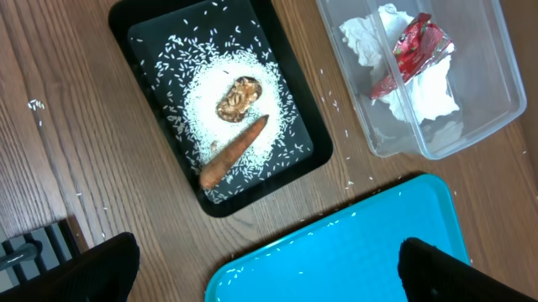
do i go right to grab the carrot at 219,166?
no
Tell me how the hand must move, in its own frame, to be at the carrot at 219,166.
left by 6.1 cm / down by 9.2 cm / forward by 22.2 cm
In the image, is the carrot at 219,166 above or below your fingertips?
above
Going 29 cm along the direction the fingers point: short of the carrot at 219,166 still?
no
